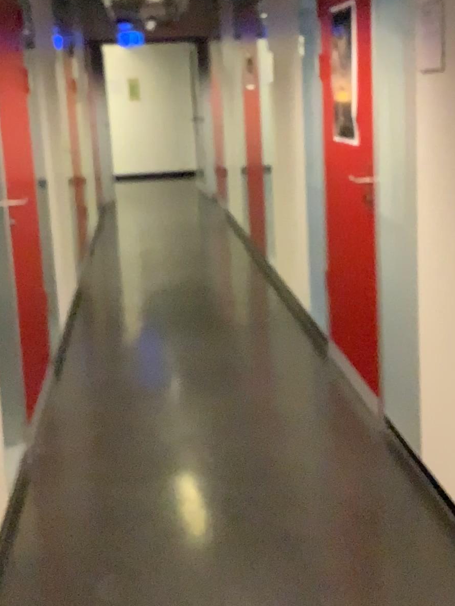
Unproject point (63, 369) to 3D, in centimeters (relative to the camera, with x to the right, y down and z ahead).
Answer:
(-88, 35, 450)

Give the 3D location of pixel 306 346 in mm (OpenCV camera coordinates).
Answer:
(456, 249, 4861)

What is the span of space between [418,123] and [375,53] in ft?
2.26

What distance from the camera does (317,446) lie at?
3479mm

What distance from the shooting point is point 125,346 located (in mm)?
4889

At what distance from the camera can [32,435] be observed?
3607 millimetres

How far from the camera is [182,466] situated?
337 cm

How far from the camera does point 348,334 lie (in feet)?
13.3

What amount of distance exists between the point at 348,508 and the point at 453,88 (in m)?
1.48

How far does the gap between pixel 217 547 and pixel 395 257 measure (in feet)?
4.32

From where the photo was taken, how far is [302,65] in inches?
185

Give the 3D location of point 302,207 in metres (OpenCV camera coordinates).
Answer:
(0.44, -0.55, 4.83)

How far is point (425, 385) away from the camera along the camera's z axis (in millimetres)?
3015

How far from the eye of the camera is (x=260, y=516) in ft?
9.73

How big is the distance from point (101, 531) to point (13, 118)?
174cm

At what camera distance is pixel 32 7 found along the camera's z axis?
4.01 meters
